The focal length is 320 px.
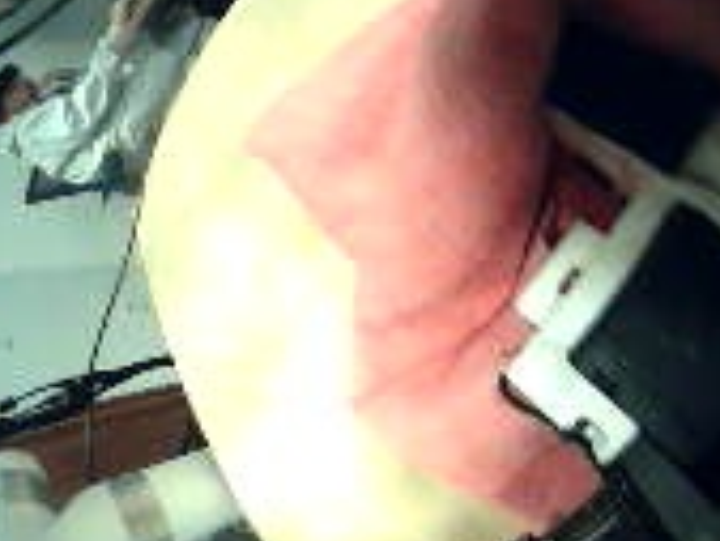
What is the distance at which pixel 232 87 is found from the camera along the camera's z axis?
0.281 metres

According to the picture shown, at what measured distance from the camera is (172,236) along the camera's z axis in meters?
0.344

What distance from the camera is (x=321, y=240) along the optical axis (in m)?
0.188

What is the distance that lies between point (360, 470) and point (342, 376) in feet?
0.193

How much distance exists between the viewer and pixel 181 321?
1.059 ft

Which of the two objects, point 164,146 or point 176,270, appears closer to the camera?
point 176,270

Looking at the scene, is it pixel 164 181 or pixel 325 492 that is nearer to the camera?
pixel 325 492

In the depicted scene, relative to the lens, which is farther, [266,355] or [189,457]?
[189,457]

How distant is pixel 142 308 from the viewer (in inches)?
67.90

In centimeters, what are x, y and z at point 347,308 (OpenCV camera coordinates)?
(-0.7, 2.0, 17.6)

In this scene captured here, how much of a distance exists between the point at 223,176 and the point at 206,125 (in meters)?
0.086

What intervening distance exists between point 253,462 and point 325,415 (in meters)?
0.118

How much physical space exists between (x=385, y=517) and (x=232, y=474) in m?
0.192

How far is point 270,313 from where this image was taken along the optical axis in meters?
0.218

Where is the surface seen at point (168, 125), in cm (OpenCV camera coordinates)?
(-25.7, -20.4, 39.7)

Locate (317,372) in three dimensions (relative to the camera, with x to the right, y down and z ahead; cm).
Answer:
(-2.7, 6.1, 19.0)

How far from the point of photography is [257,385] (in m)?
0.231

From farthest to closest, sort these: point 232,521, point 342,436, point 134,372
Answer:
point 134,372 > point 232,521 > point 342,436

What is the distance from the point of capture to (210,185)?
0.936 ft

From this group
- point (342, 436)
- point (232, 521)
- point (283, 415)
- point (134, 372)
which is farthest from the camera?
point (134, 372)

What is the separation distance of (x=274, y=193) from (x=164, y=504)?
0.985 feet

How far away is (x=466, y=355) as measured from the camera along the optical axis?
116 mm

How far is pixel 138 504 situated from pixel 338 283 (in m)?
0.290
